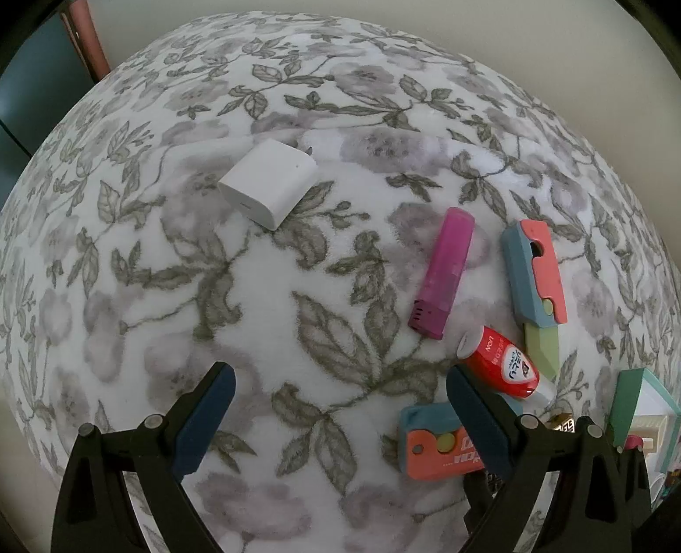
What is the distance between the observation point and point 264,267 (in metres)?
0.142

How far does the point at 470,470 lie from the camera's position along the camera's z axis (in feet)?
0.318

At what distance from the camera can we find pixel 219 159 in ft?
0.528

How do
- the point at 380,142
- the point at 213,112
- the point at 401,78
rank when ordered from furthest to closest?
the point at 401,78 > the point at 213,112 > the point at 380,142

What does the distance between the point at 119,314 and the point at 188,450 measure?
11.8cm

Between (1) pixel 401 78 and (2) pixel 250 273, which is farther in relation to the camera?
(1) pixel 401 78

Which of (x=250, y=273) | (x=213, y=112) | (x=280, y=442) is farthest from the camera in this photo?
(x=213, y=112)

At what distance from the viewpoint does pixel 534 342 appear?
12.7 cm

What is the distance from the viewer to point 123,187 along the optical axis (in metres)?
0.156

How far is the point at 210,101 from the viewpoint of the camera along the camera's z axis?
191 millimetres

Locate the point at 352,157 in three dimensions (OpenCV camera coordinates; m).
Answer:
(0.008, -0.079, 0.167)

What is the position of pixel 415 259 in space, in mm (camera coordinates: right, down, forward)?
(43, -10, 149)

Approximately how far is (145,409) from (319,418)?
0.104 meters

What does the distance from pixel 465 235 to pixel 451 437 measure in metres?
0.111

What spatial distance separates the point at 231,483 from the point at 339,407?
7.6 centimetres

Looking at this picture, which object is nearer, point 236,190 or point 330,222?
point 236,190

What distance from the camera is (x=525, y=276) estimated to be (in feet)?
0.438

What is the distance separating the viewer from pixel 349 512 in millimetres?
102

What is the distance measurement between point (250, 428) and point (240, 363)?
3.4 cm

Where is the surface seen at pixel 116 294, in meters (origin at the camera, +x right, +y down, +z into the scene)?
(-0.147, 0.010, 0.131)

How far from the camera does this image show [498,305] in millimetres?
143

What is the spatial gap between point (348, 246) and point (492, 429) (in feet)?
0.374

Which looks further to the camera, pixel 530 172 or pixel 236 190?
pixel 530 172
